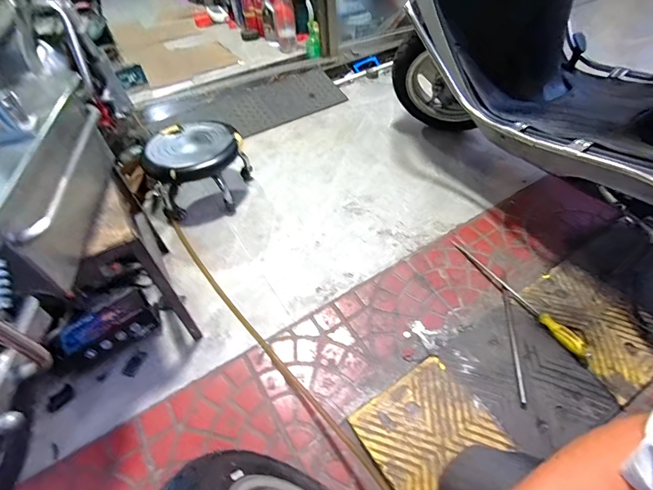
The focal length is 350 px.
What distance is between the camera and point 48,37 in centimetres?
69.5

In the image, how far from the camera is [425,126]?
144.9 cm

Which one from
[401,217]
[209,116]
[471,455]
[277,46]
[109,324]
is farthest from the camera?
[277,46]

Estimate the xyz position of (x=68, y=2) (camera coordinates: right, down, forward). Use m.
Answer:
(-0.497, -0.467, 0.667)

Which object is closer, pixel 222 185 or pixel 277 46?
pixel 222 185

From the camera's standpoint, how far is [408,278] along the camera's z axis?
0.952 metres

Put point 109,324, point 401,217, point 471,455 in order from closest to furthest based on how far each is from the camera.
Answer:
1. point 471,455
2. point 109,324
3. point 401,217

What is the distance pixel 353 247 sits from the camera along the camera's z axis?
1034 millimetres

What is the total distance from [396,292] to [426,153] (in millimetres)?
654

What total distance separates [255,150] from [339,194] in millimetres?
448

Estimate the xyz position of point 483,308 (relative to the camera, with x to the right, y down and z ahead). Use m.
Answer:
(0.405, 0.163, 0.892)

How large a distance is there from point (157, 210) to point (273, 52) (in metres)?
1.256

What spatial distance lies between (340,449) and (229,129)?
101.6 centimetres

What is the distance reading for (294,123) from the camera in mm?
1567

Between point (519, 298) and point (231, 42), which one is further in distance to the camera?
point (231, 42)

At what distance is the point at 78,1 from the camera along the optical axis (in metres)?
1.688

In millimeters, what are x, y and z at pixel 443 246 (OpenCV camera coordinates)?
(343, 4, 1011)

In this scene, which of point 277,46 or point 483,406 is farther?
point 277,46

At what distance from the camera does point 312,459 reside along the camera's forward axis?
70.1cm

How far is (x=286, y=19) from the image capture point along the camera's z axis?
199.6 cm

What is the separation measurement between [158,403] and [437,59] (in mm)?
1110

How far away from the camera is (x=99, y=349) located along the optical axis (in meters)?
0.797

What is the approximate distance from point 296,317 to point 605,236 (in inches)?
35.82
